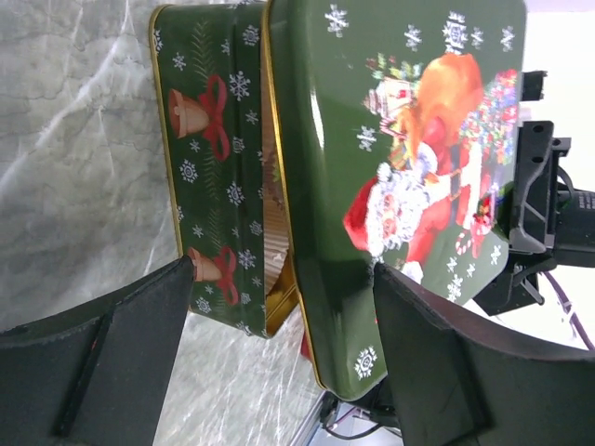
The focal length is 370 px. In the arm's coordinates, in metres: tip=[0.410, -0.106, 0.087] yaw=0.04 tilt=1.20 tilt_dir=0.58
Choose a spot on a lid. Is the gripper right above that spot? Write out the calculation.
Lid: pixel (397, 92)
Spot straight below the gripper: (281, 268)
Error right in the picture ≈ 0.036 m
Error up in the picture ≈ 0.068 m
Picture right, in the arm's axes = (cos(yaw), sin(yaw)) = (cos(0.04), sin(0.04)) = (0.999, 0.040)
Picture up, in the arm's axes = (-sin(yaw), cos(yaw)) = (-0.040, 0.999)
Move = error right × picture right + error up × picture up = 0.036 × (0.999, 0.040) + 0.068 × (-0.040, 0.999) = (0.033, 0.069) m
Goal = tip + move = (0.410, -0.106) + (0.033, 0.069) = (0.443, -0.037) m
Distance to move = √(0.033² + 0.069²) = 0.076 m
Lined up (within 0.02 m)? 0.076 ≥ 0.02, so no
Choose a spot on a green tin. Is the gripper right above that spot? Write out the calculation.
Green tin: pixel (205, 45)
Spot straight below the gripper: (281, 268)
Error right in the picture ≈ 0.012 m, after correcting for the viewing angle (in raw pixels, the point is left of the landing spot)
Error up in the picture ≈ 0.085 m
Picture right, in the arm's axes = (cos(yaw), sin(yaw)) = (cos(0.04), sin(0.04)) = (0.999, 0.040)
Picture up, in the arm's axes = (-sin(yaw), cos(yaw)) = (-0.040, 0.999)
Move = error right × picture right + error up × picture up = 0.012 × (0.999, 0.040) + 0.085 × (-0.040, 0.999) = (0.009, 0.085) m
Goal = tip + move = (0.410, -0.106) + (0.009, 0.085) = (0.419, -0.021) m
Distance to move = √(0.009² + 0.085²) = 0.085 m
Lined up (within 0.02 m)? 0.085 ≥ 0.02, so no
